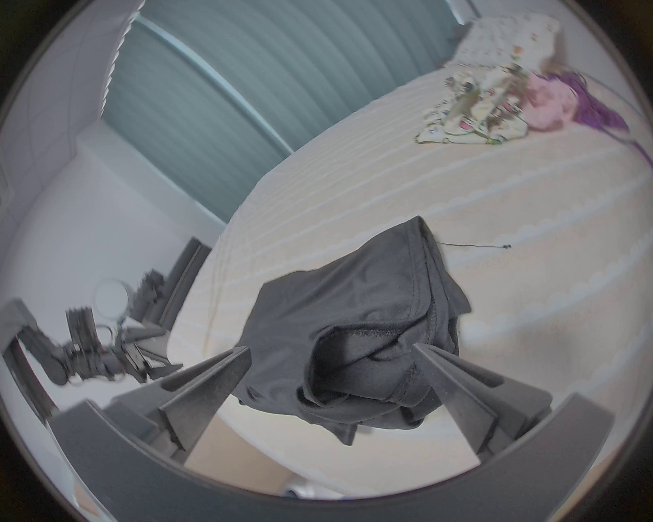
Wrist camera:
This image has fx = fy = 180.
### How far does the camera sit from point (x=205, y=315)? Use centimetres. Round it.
About 49 centimetres.

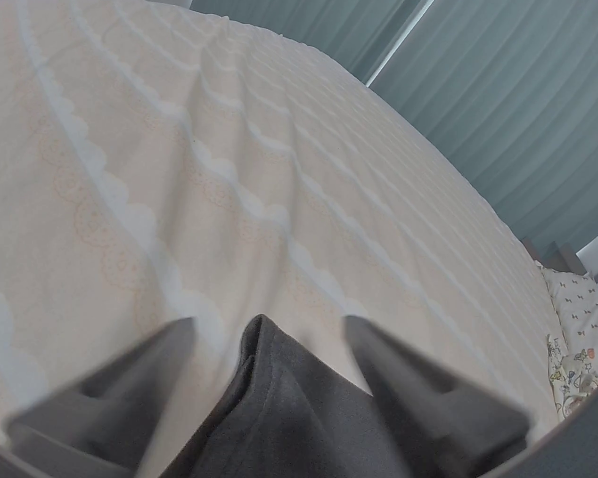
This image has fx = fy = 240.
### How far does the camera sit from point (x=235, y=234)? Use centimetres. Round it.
About 14 centimetres.

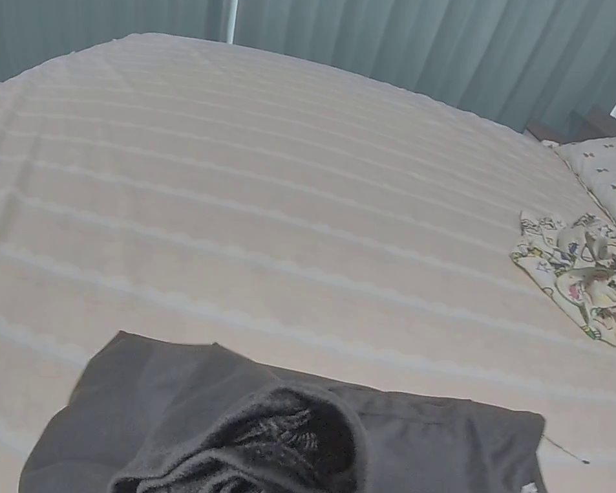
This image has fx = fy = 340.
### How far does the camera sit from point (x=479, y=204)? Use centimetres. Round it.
About 57 centimetres.

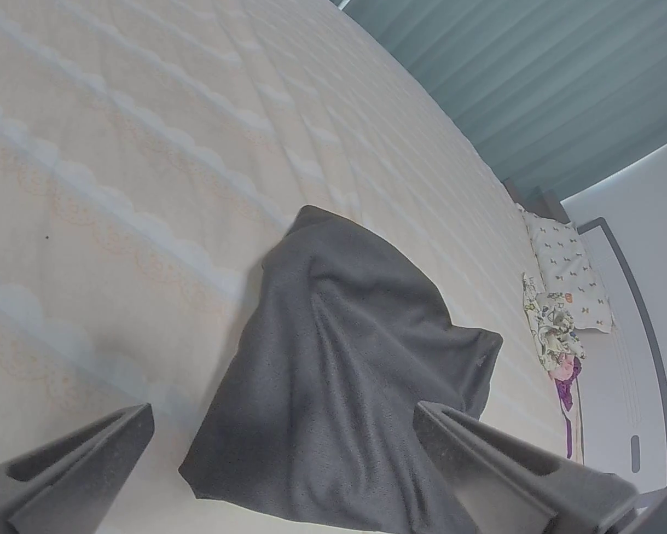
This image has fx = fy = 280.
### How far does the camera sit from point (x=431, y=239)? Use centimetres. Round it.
About 40 centimetres.

